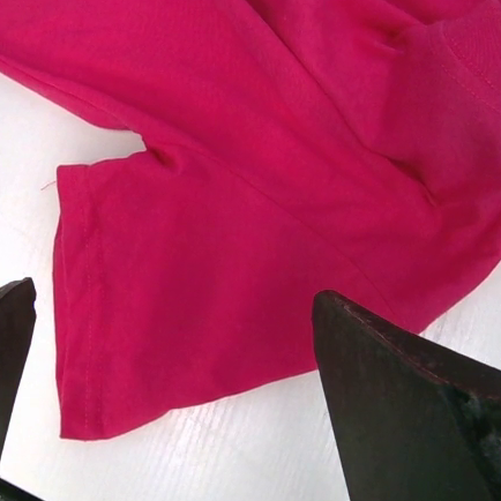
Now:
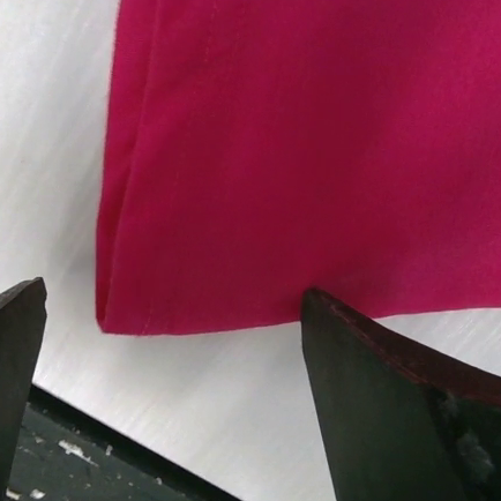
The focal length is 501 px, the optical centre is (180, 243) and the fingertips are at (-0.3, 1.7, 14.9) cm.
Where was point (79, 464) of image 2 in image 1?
out of view
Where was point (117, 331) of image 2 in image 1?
[69, 437]
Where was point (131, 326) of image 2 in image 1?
[81, 435]
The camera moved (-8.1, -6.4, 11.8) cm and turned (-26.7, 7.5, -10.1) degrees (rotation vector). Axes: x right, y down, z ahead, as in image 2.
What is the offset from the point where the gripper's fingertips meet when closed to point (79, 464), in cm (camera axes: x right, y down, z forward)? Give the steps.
Same point in image 1: out of view, so can't triangulate
Estimated depth ≈ 18.8 cm
Right of the camera = (x − centre x) × depth / focal length = (79 − 180) × 18.8 / 501 = -3.8 cm
Down from the camera = (y − centre y) × depth / focal length = (464 − 243) × 18.8 / 501 = 8.3 cm
From the fingertips = (right, down, depth) − fingertips = (-3.8, 8.3, 18.8) − (-0.3, 1.7, 14.9) = (-3.5, 6.6, 3.9) cm
Between the fingers? no
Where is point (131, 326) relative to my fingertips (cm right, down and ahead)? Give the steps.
Same point in image 1: (81, 435)
Lens distortion: small
Without the rotation = (81, 435) rotated by (26.7, -7.5, 10.1) degrees = (6, 170)
Shift in y = 170 − 326 = -156 px
Pixels from centre = 170 − 243 = -73 px
Depth = (focal length × move down − pixels from centre × move ahead) / shift = (501 × (-6.4) − (-73) × 11.8) / (-156) = (-3206.4 − (-861.4)) / (-156) = -2345 / (-156) = 15.0 cm
Right of the camera = (x − centre x) × depth / focal length = (131 − 180) × 15.0 / 501 = -1.5 cm
Down from the camera = (y − centre y) × depth / focal length = (326 − 243) × 15.0 / 501 = 2.5 cm
From the fingertips = (right, down, depth) − fingertips = (-1.5, 2.5, 15.0) − (-0.3, 1.7, 14.9) = (-1.2, 0.8, 0.1) cm
Between the fingers? yes
